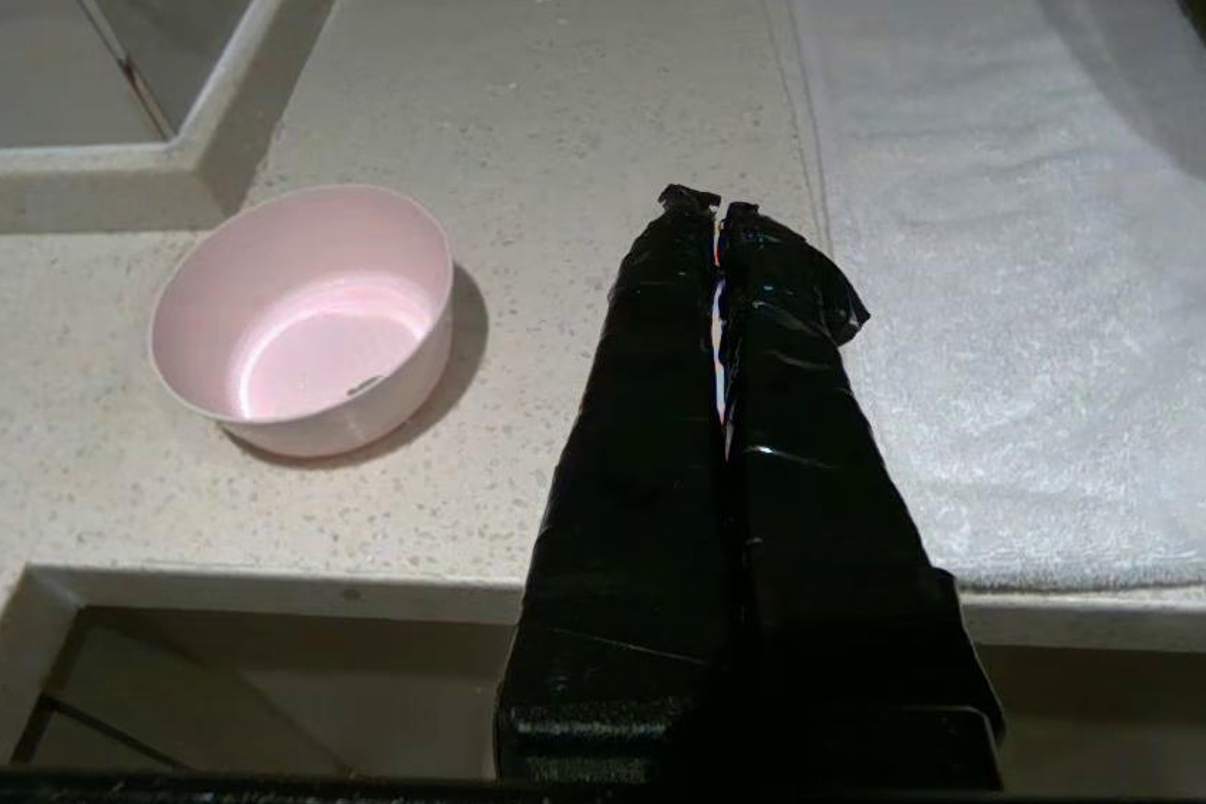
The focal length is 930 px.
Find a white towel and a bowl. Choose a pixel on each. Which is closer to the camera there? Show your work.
White towel: at (1189, 356), depth ≈ 34.5 cm
Bowl: at (305, 306), depth ≈ 40.7 cm
Depths: 34.5 < 40.7
Closer: white towel
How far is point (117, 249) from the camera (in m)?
0.439
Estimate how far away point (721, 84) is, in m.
0.478
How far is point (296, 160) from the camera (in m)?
0.475
